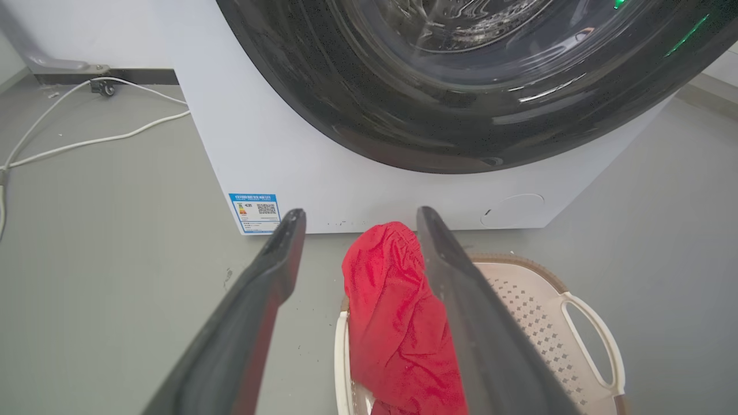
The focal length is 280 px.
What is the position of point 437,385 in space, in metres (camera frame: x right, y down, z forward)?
(0.093, 0.249, 0.372)

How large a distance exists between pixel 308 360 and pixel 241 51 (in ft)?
1.397

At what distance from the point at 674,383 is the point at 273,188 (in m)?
0.729

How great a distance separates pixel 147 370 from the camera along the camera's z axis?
1.338 ft

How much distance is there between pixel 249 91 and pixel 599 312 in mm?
678

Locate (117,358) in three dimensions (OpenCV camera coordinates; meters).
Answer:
(-0.384, 0.245, 0.414)

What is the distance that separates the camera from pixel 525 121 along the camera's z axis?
338 millimetres

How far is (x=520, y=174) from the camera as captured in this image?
18.66 inches

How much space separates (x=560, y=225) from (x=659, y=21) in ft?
1.546

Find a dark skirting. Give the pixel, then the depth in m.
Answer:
(144,76), 0.924 m

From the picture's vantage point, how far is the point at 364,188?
0.461m

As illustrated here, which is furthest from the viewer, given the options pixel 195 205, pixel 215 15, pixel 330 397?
pixel 195 205

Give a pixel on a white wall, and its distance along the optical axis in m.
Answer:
(116, 28), 0.798 m

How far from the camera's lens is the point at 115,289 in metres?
0.482

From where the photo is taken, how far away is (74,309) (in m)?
0.454

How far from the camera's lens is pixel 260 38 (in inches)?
9.30

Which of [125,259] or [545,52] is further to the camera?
[125,259]

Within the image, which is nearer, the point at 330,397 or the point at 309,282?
the point at 330,397

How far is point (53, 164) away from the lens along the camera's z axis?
0.662m
